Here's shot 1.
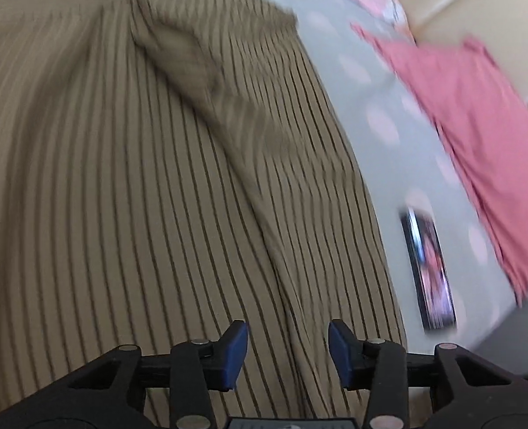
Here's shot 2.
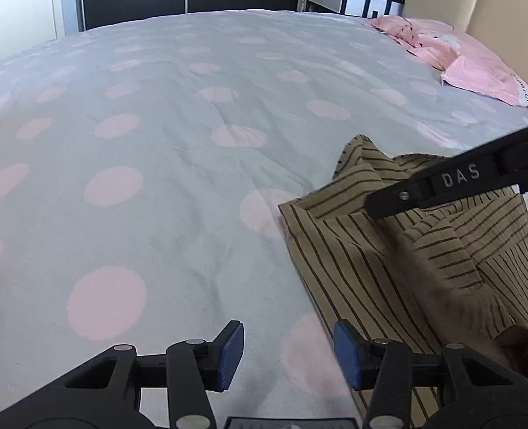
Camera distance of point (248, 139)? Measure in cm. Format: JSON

{"answer_cm": 42.9}

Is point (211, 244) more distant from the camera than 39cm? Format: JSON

{"answer": false}

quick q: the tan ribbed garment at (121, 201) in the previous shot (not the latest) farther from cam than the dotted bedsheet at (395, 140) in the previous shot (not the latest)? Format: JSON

{"answer": false}

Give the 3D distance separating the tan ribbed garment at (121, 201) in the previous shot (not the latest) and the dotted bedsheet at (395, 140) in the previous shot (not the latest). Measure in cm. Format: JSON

{"answer_cm": 41.4}

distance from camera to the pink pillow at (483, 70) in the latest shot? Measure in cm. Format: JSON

{"answer_cm": 76.8}

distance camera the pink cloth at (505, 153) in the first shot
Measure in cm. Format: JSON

{"answer_cm": 54.4}

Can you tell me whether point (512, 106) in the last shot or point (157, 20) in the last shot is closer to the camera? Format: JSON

{"answer": "point (512, 106) in the last shot"}

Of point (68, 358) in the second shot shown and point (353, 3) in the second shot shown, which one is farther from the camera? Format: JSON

{"answer": "point (353, 3) in the second shot shown"}

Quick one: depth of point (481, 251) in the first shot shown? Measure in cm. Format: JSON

{"answer_cm": 48.6}

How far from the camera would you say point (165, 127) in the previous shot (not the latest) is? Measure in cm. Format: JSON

{"answer_cm": 25.2}

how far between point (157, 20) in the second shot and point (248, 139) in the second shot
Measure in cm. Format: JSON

{"answer_cm": 93.4}

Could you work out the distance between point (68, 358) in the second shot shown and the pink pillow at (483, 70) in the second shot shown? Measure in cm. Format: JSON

{"answer_cm": 112.8}

